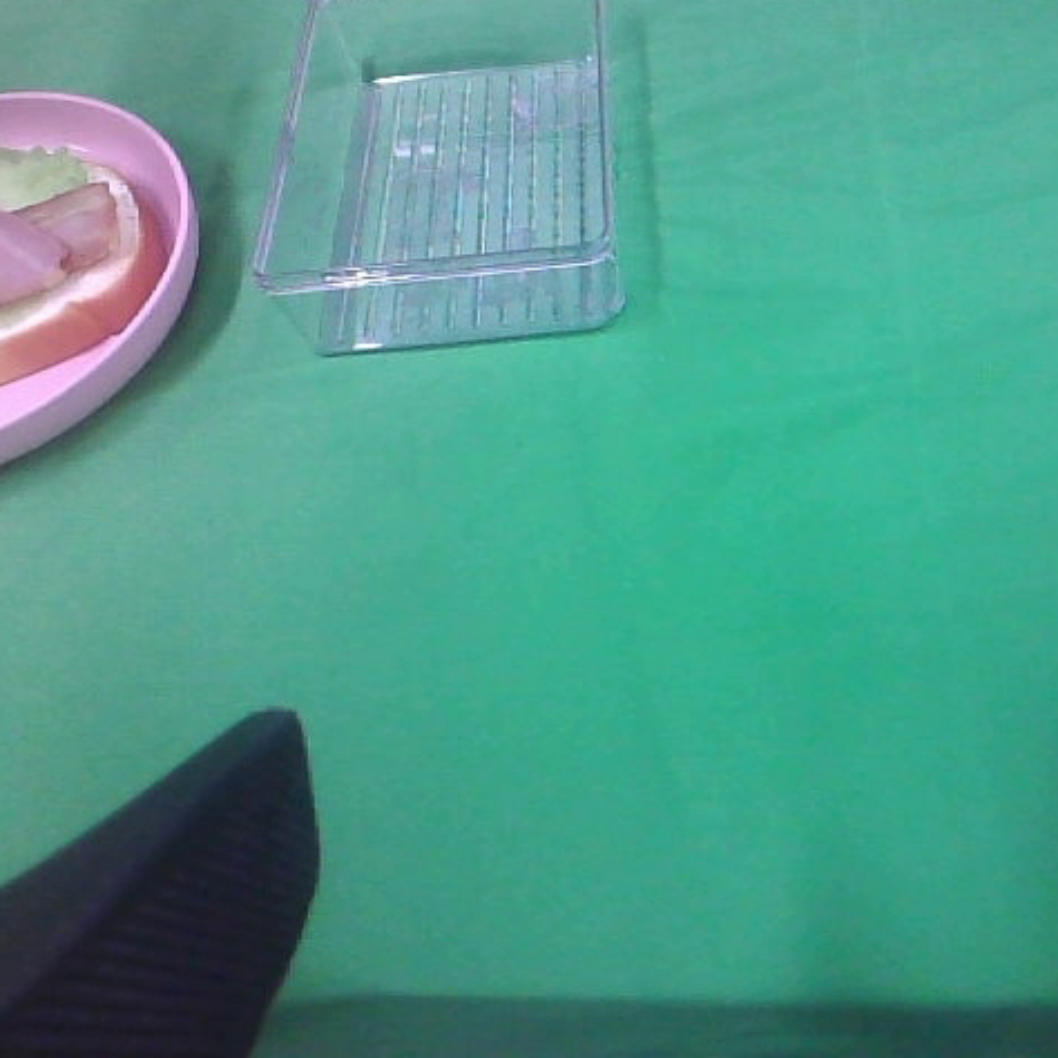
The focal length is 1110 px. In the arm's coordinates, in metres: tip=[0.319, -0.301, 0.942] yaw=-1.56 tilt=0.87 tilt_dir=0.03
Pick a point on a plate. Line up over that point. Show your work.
Plate: pixel (10, 420)
Spot straight below the gripper: (669, 971)
Error right in the image ≈ -0.231 m
Error up in the image ≈ 0.182 m
Image right, in the arm's axes = (cos(yaw), sin(yaw)) = (cos(-1.56), sin(-1.56)) = (0.011, -1.000)
Image up, in the arm's axes = (-sin(yaw), cos(yaw)) = (1.000, 0.011)
Move = error right × image right + error up × image up = -0.231 × (0.011, -1.000) + 0.182 × (1.000, 0.011) = (0.179, 0.233) m
New position = tip + move = (0.319, -0.301) + (0.179, 0.233) = (0.498, -0.068) m
Length of the move = √(0.179² + 0.233²) = 0.294 m
Lined up before moving (within 0.02 m)? 0.294 ≥ 0.02, so no
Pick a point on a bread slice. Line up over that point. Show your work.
Bread slice: pixel (10, 342)
Spot straight below the gripper: (669, 971)
Error right in the image ≈ -0.251 m
Error up in the image ≈ 0.227 m
Image right, in the arm's axes = (cos(yaw), sin(yaw)) = (cos(-1.56), sin(-1.56)) = (0.011, -1.000)
Image up, in the arm's axes = (-sin(yaw), cos(yaw)) = (1.000, 0.011)
Move = error right × image right + error up × image up = -0.251 × (0.011, -1.000) + 0.227 × (1.000, 0.011) = (0.224, 0.253) m
New position = tip + move = (0.319, -0.301) + (0.224, 0.253) = (0.543, -0.048) m
Length of the move = √(0.224² + 0.253²) = 0.338 m
Lined up before moving (within 0.02 m)? 0.338 ≥ 0.02, so no
